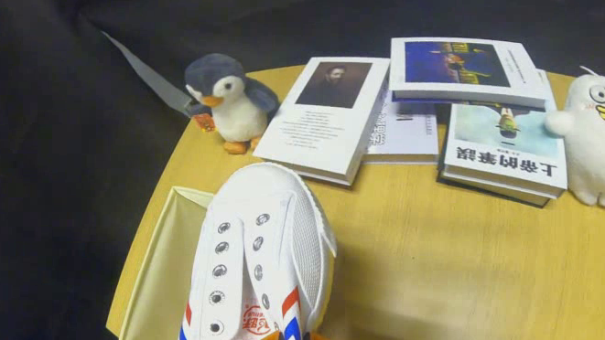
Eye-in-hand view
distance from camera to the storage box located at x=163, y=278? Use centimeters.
approx. 33.8 cm
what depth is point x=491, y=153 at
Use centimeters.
approx. 33.6 cm
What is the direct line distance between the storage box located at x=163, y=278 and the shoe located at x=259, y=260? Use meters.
approx. 0.276 m
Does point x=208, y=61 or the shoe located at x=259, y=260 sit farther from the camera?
point x=208, y=61
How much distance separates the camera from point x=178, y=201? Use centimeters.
approx. 37.5 cm
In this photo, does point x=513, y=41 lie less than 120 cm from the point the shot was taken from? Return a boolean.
true
